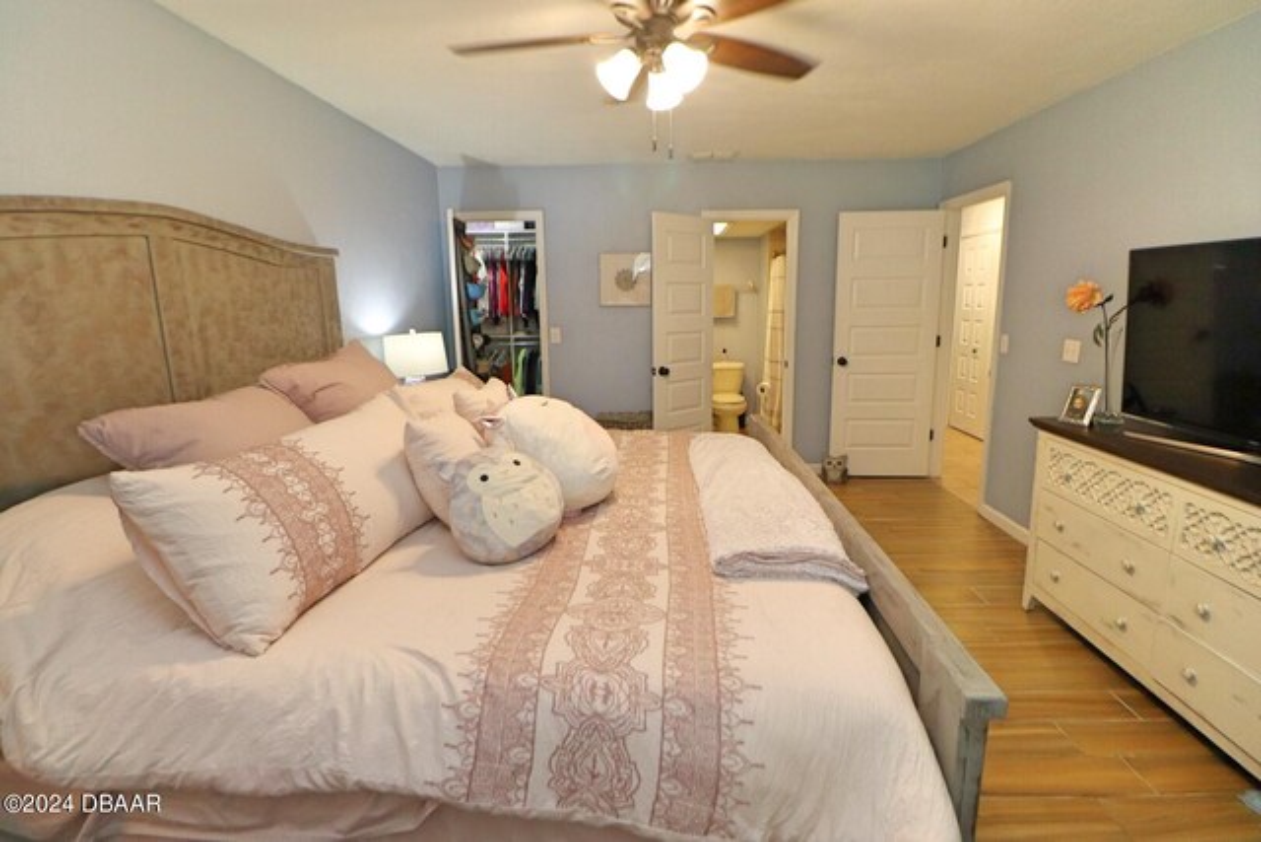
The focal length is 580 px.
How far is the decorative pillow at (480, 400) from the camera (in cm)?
202.7
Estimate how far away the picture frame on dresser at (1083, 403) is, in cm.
253.7
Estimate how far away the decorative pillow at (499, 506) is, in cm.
149.2
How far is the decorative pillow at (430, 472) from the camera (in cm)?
159.6
